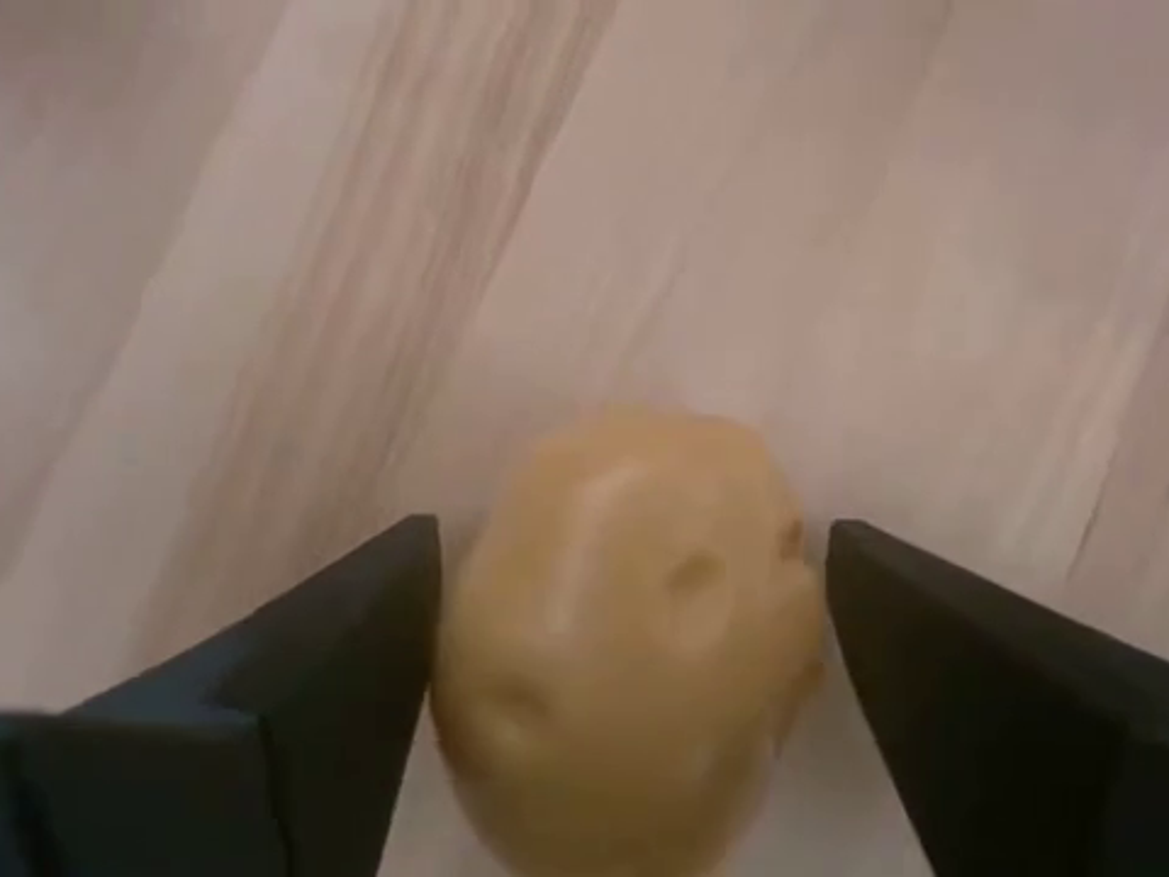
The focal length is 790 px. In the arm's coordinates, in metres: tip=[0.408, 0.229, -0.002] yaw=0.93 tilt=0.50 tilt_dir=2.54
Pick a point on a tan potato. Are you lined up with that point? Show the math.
Tan potato: at (622, 627)
Going straight down, the gripper lands at: (643, 566)
Offset right in the image ≈ -0.004 m
Offset up in the image ≈ -0.006 m
Image right, in the arm's axes = (cos(yaw), sin(yaw)) = (cos(0.93), sin(0.93)) = (0.598, 0.802)
Image up, in the arm's axes = (-sin(yaw), cos(yaw)) = (-0.802, 0.598)
Move = offset right · image right + offset up · image up = -0.004 · (0.598, 0.802) + (-0.006) · (-0.802, 0.598) = (0.002, -0.007) m
New position = tip + move = (0.408, 0.229) + (0.002, -0.007) = (0.410, 0.222) m
Length of the move = √(0.002² + (-0.007)²) = 0.007 m
Lined up (within 0.02 m)? 0.007 < 0.02, so yes
